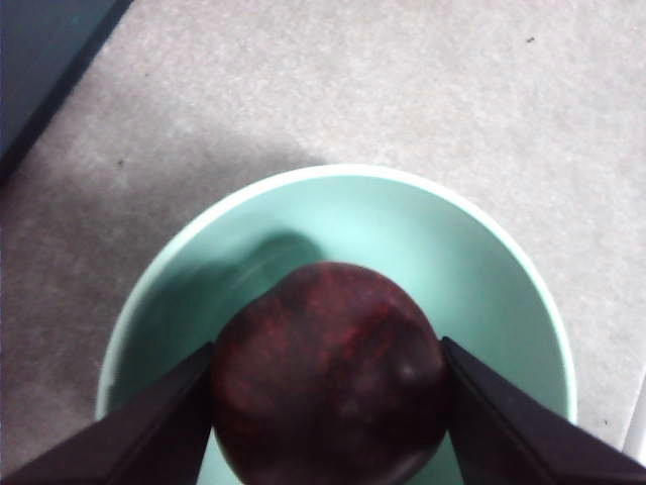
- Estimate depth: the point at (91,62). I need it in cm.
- 16.6 cm.
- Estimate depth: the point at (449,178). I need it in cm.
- 18.9 cm.
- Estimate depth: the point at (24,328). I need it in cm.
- 15.1 cm.
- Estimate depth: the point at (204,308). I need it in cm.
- 15.0 cm.
